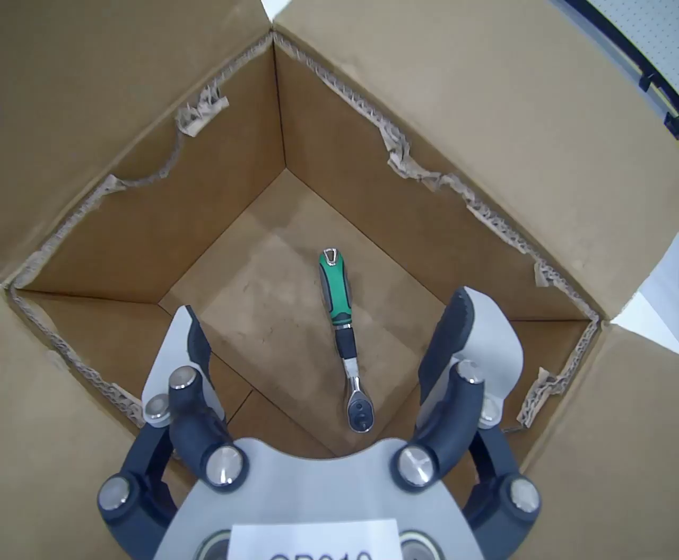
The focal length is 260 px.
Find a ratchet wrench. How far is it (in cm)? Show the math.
Location: (342, 329)
Opposite edges: (328, 248), (364, 432)
Size in pixels = √((364 - 328)² + (432 - 248)²) = 187 px
Physical size ≈ 19.6 cm
Depth = focal length · physical size / size in pixels = 260 · 19.6 / 187 = 27.3 cm
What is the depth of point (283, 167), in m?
0.305
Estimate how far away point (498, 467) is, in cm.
7.0
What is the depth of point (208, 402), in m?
0.077
